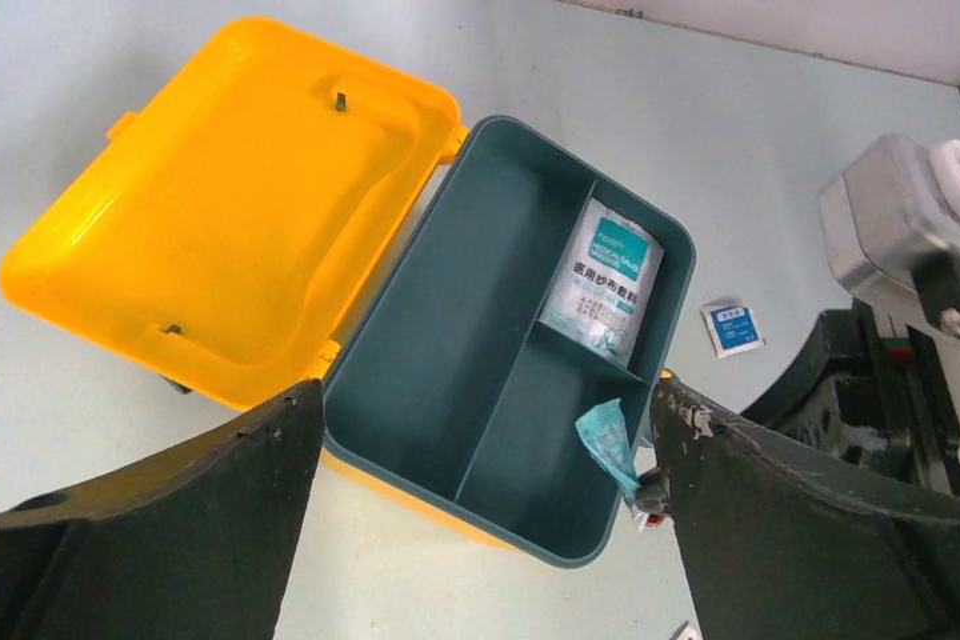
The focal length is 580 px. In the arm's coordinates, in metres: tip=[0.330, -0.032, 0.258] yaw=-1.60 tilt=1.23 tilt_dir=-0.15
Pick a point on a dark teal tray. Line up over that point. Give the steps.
Dark teal tray: pixel (460, 386)
Going straight down, the gripper lands at: (393, 456)
Offset right in the picture ≈ 0.034 m
Offset up in the picture ≈ 0.038 m
Picture right, in the arm's axes = (cos(yaw), sin(yaw)) = (cos(-1.60), sin(-1.60)) = (-0.029, -1.000)
Picture up, in the arm's axes = (-sin(yaw), cos(yaw)) = (1.000, -0.029)
Move = offset right × picture right + offset up × picture up = 0.034 × (-0.029, -1.000) + 0.038 × (1.000, -0.029) = (0.037, -0.035) m
Goal = tip + move = (0.330, -0.032) + (0.037, -0.035) = (0.367, -0.067) m
Length of the move = √(0.037² + (-0.035)²) = 0.051 m
Lined up already (within 0.02 m)? 0.051 ≥ 0.02, so no
